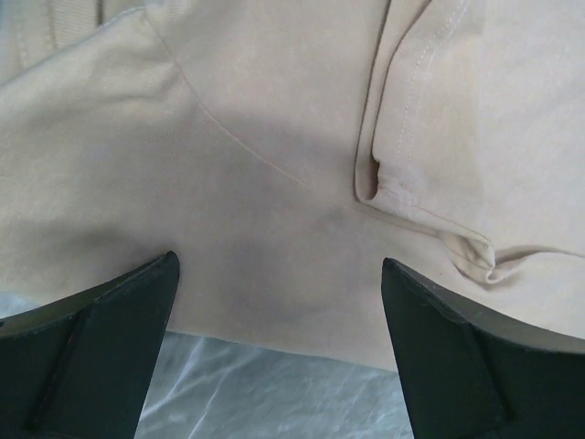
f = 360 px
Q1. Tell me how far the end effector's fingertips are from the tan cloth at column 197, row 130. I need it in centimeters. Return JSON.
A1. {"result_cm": 6.3}

